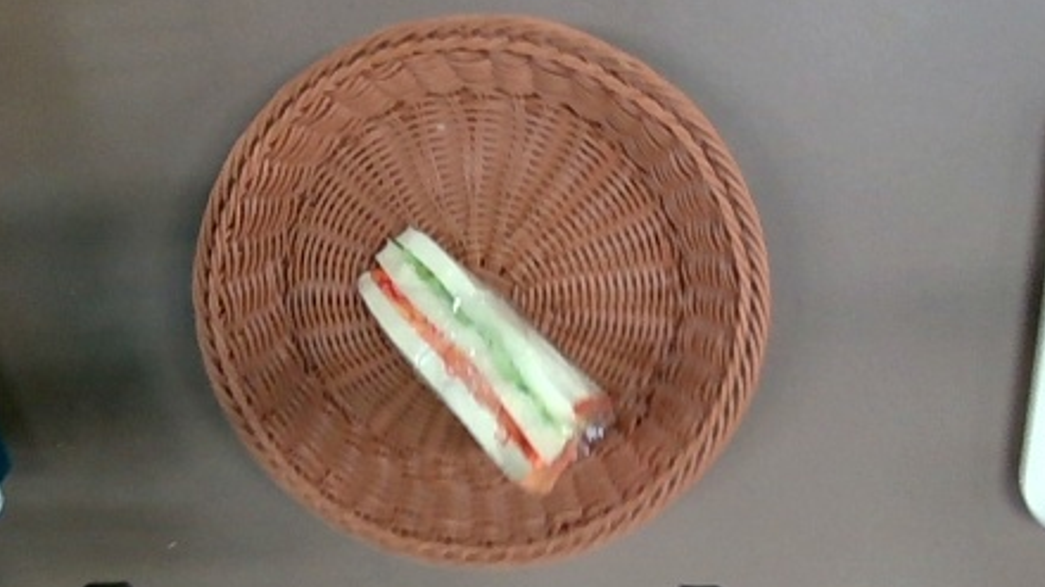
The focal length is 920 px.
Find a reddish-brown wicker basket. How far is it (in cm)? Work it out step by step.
Position in the image: (514, 136)
Opposite edges: (195, 291), (768, 291)
Span in pixels = 768 - 195 = 573 px
Actual span ≈ 28.9 cm
Distance from the camera = focal length · actual span / span in pixels = 920 · 28.9 / 573 = 46.4 cm
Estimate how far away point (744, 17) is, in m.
0.471
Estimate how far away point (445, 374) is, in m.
0.445
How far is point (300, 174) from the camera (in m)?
0.486
